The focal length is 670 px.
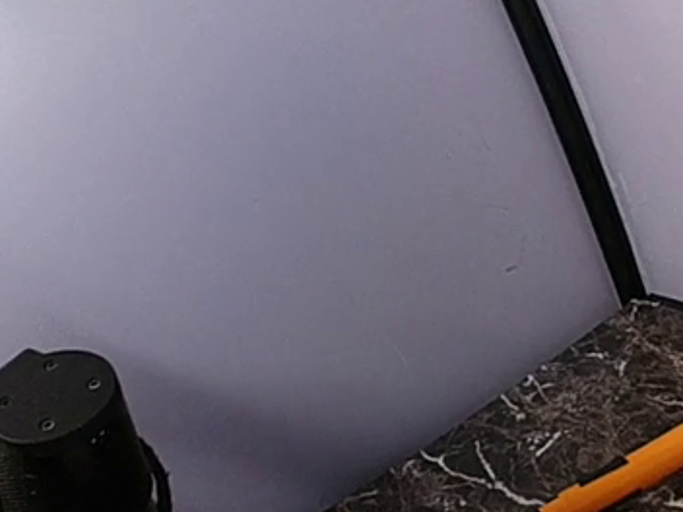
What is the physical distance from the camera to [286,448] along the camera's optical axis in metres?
0.760

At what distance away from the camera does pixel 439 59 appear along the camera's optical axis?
75.4cm

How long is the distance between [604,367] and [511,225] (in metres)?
0.212

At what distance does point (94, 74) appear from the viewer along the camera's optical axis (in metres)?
0.648

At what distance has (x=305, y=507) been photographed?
2.548ft

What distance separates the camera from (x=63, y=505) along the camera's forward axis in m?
0.232

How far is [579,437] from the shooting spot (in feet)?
2.063

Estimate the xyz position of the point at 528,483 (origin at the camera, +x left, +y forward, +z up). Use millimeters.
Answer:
(-178, 603, -223)

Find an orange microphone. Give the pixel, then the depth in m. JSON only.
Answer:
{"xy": [650, 458], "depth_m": 0.491}

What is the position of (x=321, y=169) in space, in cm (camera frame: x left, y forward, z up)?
(2.3, 73.2, 9.5)

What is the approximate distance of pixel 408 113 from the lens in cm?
75.1

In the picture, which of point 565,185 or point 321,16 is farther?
point 565,185

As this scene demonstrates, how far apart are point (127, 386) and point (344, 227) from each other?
0.301 m

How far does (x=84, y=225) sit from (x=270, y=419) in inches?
11.82

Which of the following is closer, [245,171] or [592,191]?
[245,171]

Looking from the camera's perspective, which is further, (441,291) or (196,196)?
(441,291)

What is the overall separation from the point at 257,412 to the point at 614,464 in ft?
1.326

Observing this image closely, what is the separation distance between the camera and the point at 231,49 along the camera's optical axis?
0.686 m
